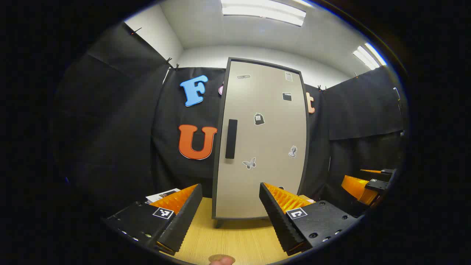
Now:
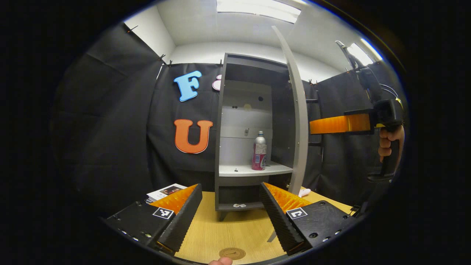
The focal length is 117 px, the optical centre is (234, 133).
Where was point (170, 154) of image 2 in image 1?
[174, 159]
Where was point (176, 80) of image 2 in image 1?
[182, 84]
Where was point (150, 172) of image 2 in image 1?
[152, 176]
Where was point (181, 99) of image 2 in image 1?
[186, 104]
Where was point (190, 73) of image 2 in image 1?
[197, 78]
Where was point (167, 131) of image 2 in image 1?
[172, 136]
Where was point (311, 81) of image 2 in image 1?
[320, 87]
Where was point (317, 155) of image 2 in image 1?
[324, 165]
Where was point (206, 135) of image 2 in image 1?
[211, 142]
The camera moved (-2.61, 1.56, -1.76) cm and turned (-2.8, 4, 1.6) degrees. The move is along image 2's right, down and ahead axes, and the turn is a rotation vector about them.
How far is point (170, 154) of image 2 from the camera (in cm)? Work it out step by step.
Same point in image 1: (174, 159)
Lens distortion: too large to triangulate
Depth by eye ≈ 80.8 cm
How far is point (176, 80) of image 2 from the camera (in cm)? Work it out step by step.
Same point in image 1: (182, 84)
Lens distortion: too large to triangulate
Depth by eye ≈ 91.0 cm
